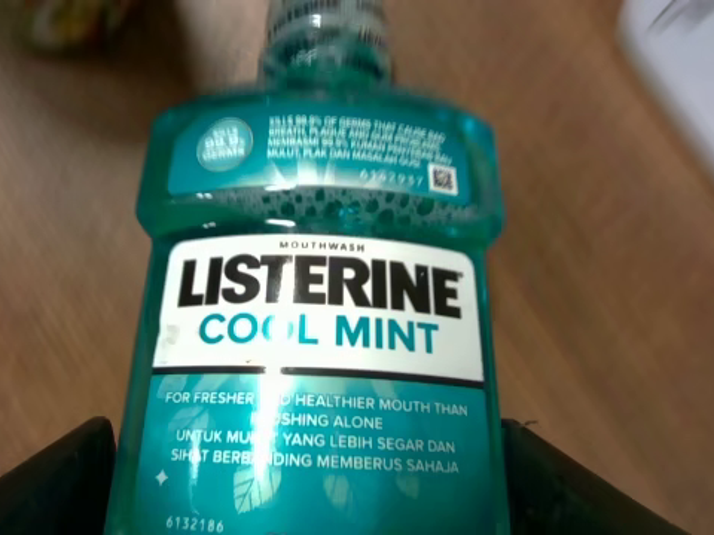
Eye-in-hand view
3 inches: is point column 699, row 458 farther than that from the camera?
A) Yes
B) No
A
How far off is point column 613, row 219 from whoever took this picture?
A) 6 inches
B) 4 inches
A
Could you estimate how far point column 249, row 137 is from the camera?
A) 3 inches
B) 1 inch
A
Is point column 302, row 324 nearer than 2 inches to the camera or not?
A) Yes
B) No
B
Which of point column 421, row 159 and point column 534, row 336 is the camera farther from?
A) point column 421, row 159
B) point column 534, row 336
B
